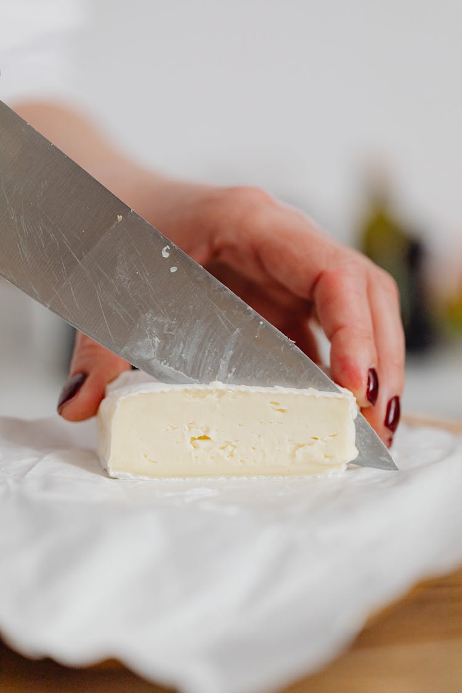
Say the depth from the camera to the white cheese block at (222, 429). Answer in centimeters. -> 34.3 centimeters
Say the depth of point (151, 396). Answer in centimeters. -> 34.0 centimeters
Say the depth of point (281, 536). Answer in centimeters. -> 29.8 centimeters
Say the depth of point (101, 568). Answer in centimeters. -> 28.6 centimeters
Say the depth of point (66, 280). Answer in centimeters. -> 34.3 centimeters
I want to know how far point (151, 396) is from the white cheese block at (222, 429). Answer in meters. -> 0.025 meters
